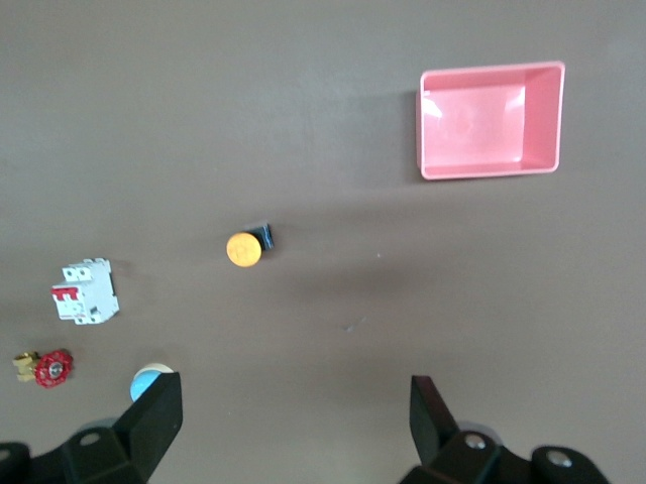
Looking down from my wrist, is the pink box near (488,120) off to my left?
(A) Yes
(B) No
B
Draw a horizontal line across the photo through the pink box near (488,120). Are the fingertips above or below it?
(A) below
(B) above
A
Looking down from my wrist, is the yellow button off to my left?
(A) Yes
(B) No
A
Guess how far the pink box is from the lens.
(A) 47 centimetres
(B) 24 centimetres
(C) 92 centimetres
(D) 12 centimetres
A
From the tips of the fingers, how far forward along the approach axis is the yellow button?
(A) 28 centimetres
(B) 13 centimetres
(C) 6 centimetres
A
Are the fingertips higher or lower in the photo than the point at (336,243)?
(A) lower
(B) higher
A
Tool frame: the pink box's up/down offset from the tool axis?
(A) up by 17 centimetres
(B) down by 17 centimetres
A
